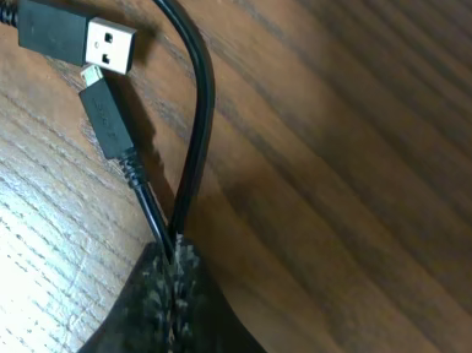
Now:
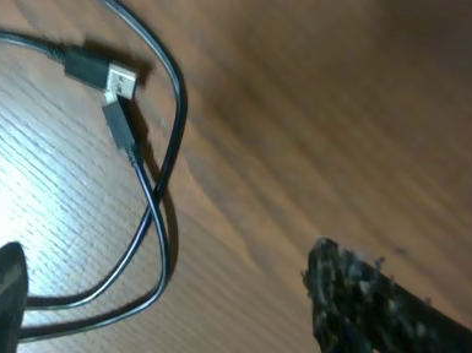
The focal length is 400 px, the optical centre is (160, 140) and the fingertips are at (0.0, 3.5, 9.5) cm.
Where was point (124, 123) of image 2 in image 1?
[115, 115]
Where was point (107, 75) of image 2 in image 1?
[85, 38]
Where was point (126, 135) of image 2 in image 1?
[119, 135]
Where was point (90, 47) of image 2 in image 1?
[58, 0]
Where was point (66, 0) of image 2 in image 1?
out of view
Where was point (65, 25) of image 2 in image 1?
out of view
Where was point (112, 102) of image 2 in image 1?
[94, 83]
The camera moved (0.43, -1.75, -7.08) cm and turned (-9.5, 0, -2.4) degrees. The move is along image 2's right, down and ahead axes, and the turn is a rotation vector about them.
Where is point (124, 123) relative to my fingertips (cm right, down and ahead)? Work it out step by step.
Match in image 1: (115, 115)
Lens distortion: small
Without the rotation = (115, 115) rotated by (9.5, 0, 2.4) degrees = (116, 45)
Parallax in y = 45 - 123 = -78 px
Pixels from centre = 45 - 140 = -95 px
Depth = (focal length · move down - pixels from centre · move ahead) / parallax = (400 · (-1.75) - (-95) · (-7.08)) / (-78) = (-700 - 672.6) / (-78) = -1372.6 / (-78) = 17.6 cm
Right of the camera = (x - centre x) · depth / focal length = (124 - 160) · 17.6 / 400 = -1.6 cm
Down from the camera = (y - centre y) · depth / focal length = (123 - 140) · 17.6 / 400 = -0.7 cm
From the fingertips = (right, down, depth) - fingertips = (-1.6, -0.7, 17.6) - (0.0, 3.5, 9.5) = (-1.6, -4.2, 8.1) cm
Between the fingers? no
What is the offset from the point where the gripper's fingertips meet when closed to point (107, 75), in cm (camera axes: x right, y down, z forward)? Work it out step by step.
Match in image 1: (85, 38)
Lens distortion: small
Without the rotation = (85, 38) rotated by (9.5, 0, 2.4) degrees = (87, -40)
Parallax in y = -40 - 75 = -115 px
Pixels from centre = -40 - 140 = -180 px
Depth = (focal length · move down - pixels from centre · move ahead) / parallax = (400 · (-1.75) - (-180) · (-7.08)) / (-115) = (-700 - 1274.4) / (-115) = -1974.4 / (-115) = 17.2 cm
Right of the camera = (x - centre x) · depth / focal length = (107 - 160) · 17.2 / 400 = -2.3 cm
Down from the camera = (y - centre y) · depth / focal length = (75 - 140) · 17.2 / 400 = -2.8 cm
From the fingertips = (right, down, depth) - fingertips = (-2.3, -2.8, 17.2) - (0.0, 3.5, 9.5) = (-2.3, -6.3, 7.7) cm
Between the fingers? no
